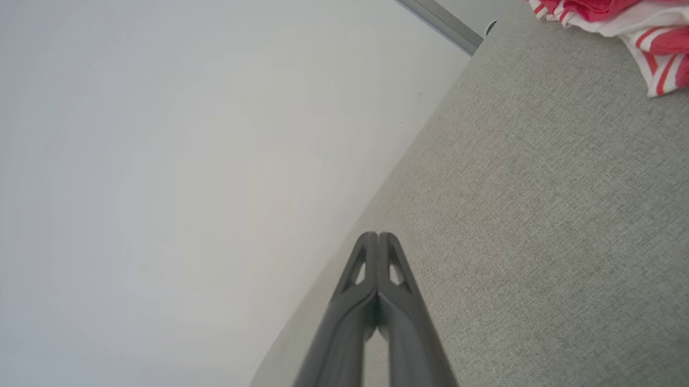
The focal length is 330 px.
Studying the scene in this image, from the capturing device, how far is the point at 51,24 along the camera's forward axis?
431 millimetres

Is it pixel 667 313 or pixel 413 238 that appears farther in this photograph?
pixel 413 238

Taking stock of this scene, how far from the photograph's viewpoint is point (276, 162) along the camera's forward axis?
55.0cm

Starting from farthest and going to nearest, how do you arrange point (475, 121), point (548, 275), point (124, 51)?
point (124, 51)
point (475, 121)
point (548, 275)

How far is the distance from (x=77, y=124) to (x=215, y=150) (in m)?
0.187

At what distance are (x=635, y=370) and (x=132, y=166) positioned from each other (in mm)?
607

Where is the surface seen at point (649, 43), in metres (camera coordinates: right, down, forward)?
(0.147, -0.073, 0.139)

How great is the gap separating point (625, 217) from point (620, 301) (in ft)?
0.124

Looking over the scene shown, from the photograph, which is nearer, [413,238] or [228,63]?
[413,238]

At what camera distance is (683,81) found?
0.411 feet

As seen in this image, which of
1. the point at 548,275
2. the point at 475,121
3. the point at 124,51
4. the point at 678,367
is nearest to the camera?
the point at 678,367

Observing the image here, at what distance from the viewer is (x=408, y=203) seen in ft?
1.085

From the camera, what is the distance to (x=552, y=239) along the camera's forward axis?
167 mm

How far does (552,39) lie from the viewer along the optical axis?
0.756ft

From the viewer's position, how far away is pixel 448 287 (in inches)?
8.79

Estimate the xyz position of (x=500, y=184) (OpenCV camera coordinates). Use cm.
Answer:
(10.7, -0.5, 21.7)

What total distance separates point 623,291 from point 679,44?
0.112 metres

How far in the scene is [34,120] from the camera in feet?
1.566

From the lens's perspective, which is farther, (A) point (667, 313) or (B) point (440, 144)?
(B) point (440, 144)

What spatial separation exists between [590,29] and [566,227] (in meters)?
0.127

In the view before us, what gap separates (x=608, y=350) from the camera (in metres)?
0.128

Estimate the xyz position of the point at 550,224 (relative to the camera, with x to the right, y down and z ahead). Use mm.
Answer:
(113, 17, 172)

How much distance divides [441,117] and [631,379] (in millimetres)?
279
